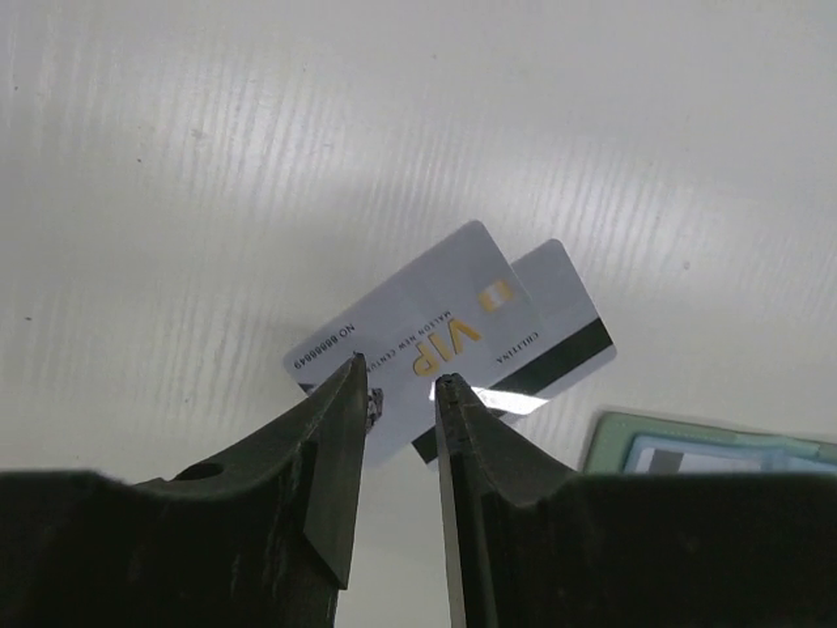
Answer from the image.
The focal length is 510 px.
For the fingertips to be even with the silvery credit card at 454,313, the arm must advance 0.04 m.
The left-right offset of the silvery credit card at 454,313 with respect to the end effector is 0.02 m right.
